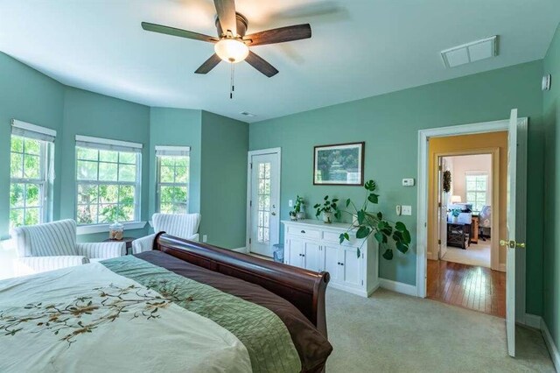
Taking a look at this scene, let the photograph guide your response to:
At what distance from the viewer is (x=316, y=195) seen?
14.4ft

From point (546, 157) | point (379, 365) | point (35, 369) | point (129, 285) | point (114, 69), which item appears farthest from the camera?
point (114, 69)

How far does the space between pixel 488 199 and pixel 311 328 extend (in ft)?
29.7

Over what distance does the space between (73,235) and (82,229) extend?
1.95 feet

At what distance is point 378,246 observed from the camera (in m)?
3.62

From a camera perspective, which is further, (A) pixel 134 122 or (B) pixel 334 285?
(A) pixel 134 122

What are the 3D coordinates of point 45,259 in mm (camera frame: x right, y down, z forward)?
(-2317, 721, 2613)

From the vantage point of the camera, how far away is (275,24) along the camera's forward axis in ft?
7.20

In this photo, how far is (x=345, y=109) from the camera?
4.05m

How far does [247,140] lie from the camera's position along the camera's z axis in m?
5.37

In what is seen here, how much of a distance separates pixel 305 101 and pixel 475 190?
24.0 feet

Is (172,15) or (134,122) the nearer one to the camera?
(172,15)

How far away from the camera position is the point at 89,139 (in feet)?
12.6

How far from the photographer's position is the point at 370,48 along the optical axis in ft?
8.18

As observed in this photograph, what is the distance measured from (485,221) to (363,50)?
7270 millimetres

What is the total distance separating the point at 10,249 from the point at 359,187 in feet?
13.9

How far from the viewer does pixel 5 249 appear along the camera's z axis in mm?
2771

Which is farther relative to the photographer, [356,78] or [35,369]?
[356,78]

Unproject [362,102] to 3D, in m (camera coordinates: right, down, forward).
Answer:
(1.21, -1.22, 3.87)

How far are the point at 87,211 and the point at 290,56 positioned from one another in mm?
3595

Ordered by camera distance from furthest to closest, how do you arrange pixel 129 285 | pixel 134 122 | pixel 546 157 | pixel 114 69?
1. pixel 134 122
2. pixel 114 69
3. pixel 546 157
4. pixel 129 285

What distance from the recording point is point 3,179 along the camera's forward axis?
2.78 m

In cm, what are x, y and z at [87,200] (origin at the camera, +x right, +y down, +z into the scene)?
(-283, 21, 390)
